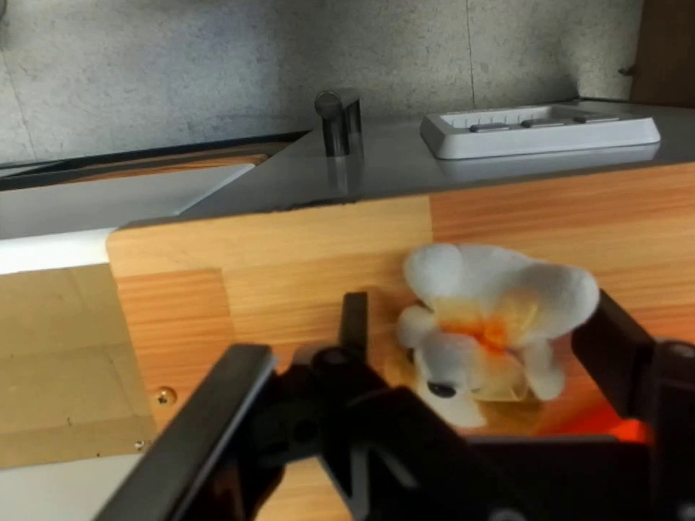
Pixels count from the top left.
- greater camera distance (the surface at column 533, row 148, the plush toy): The surface at column 533, row 148.
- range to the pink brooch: Pink brooch not found.
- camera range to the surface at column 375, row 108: 721 mm.
